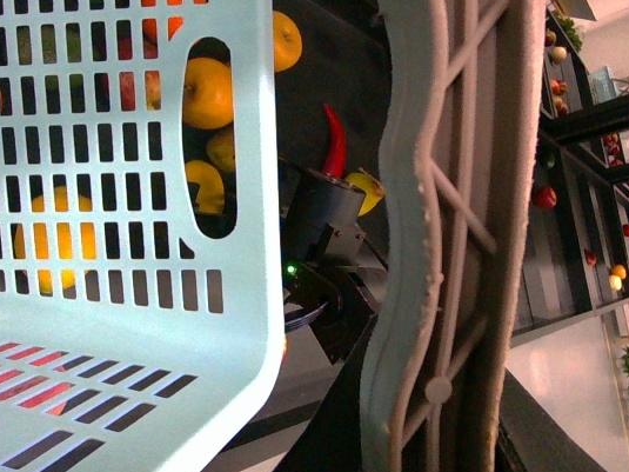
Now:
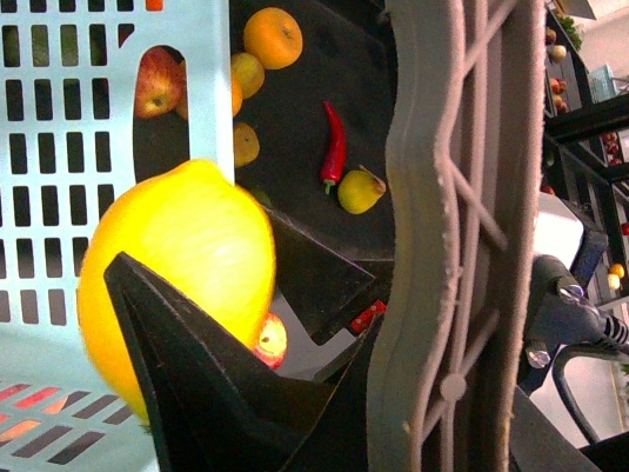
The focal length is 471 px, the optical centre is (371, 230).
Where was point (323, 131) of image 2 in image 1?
[323, 133]
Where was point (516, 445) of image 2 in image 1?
on the gripper
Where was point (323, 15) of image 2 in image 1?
[323, 18]
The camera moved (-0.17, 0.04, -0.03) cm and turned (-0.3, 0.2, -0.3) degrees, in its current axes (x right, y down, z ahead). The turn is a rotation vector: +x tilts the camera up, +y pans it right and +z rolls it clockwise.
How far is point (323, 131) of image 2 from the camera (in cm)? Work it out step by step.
Same point in image 1: (323, 133)
Lens distortion: small
With the camera's turn undone = (323, 133) rotated by (0.3, -0.2, 0.3) degrees = (322, 130)
Disparity in x = 322 - 323 = -1 px, too small to triangulate
Estimated depth: about 76.9 cm
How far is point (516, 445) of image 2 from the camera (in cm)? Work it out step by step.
Same point in image 1: it moves with the camera, so can't triangulate
Estimated depth: about 6.6 cm
